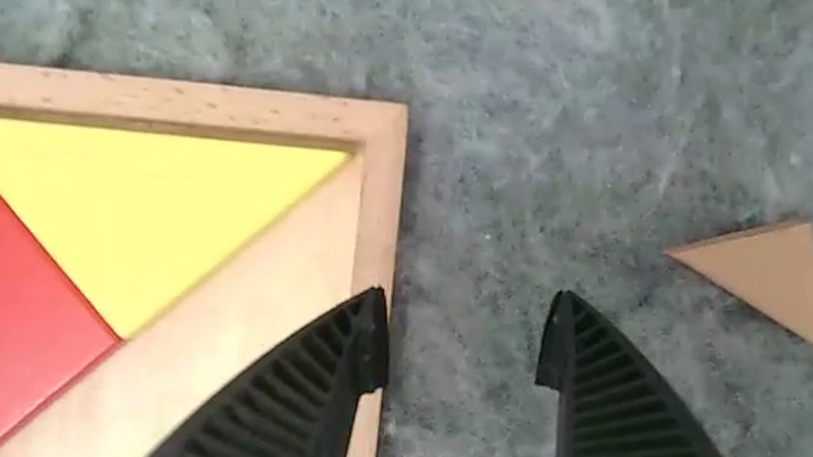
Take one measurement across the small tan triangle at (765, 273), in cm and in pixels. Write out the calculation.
Real span ≈ 2.3 cm
Edges: (748, 302), (798, 222)
Span in pixels = sqrt((798 - 748)^2 + (302 - 222)^2) = 94 px
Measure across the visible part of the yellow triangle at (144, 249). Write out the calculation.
Real span ≈ 5.0 cm
Edges: (137, 328), (156, 133)
Span in pixels = sqrt((156 - 137)^2 + (328 - 133)^2) = 196 px
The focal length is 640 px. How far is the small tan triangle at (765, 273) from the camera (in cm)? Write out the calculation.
Depth = focal length * real span / span in pixels = 640 * 2.3 / 94 = 15.7 cm
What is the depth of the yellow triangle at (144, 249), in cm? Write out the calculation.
Depth = focal length * real span / span in pixels = 640 * 5.0 / 196 = 16.3 cm
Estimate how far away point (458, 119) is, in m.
0.169
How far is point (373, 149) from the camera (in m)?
0.159
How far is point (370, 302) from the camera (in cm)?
12.3
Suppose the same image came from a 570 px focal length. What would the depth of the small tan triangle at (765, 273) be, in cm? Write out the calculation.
Depth = focal length * real span / span in pixels = 570 * 2.3 / 94 = 13.9 cm
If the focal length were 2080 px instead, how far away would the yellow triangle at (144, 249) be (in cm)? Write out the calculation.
Depth = focal length * real span / span in pixels = 2080 * 5.0 / 196 = 53.1 cm
